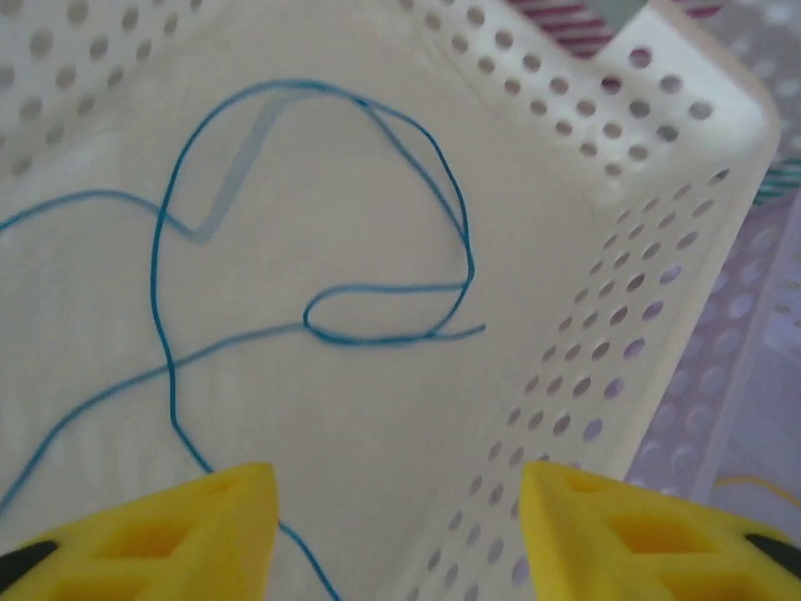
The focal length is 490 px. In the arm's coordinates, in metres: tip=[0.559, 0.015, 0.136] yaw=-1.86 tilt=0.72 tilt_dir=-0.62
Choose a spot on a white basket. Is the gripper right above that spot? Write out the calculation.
White basket: pixel (626, 150)
Where the gripper would land: (323, 450)
Error right in the picture ≈ 0.120 m
Error up in the picture ≈ 0.122 m
Picture right, in the arm's axes = (cos(yaw), sin(yaw)) = (cos(-1.86), sin(-1.86)) = (-0.285, -0.958)
Picture up, in the arm's axes = (-sin(yaw), cos(yaw)) = (0.958, -0.285)
Move = error right · picture right + error up · picture up = 0.120 · (-0.285, -0.958) + 0.122 · (0.958, -0.285) = (0.083, -0.150) m
New position = tip + move = (0.559, 0.015) + (0.083, -0.150) = (0.642, -0.135) m
Distance to move = √(0.083² + (-0.150)²) = 0.171 m
Lined up (within 0.02 m)? 0.171 ≥ 0.02, so no
